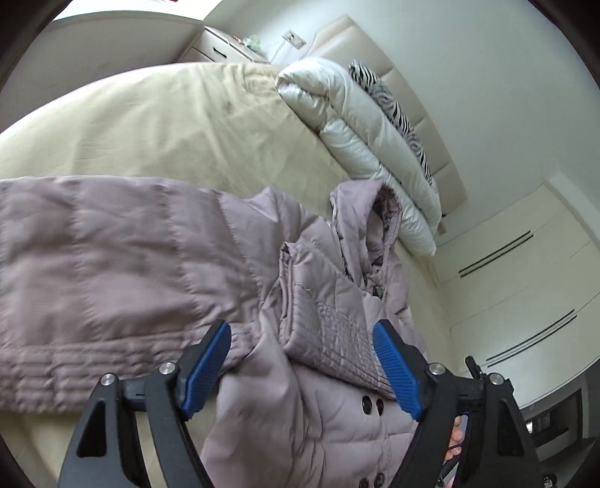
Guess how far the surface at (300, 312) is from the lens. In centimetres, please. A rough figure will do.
~20 centimetres.

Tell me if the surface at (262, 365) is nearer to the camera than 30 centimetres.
Yes.

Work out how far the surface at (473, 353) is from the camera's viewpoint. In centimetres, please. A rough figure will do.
~152 centimetres.

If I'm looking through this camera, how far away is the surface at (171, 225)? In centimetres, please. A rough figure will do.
~15 centimetres.

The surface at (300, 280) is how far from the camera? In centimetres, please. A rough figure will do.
~23 centimetres.

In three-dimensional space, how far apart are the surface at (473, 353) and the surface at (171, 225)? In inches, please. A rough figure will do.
~92 inches.

